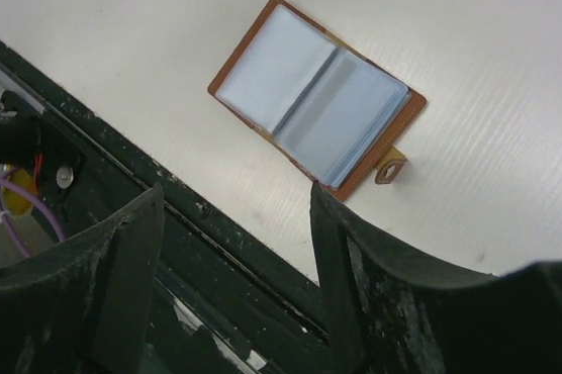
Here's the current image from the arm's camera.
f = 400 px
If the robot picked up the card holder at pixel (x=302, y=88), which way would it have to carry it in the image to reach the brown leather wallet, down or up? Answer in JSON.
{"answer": "down"}

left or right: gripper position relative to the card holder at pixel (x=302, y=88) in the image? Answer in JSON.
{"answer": "left"}

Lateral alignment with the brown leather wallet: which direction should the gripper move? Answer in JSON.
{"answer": "right"}

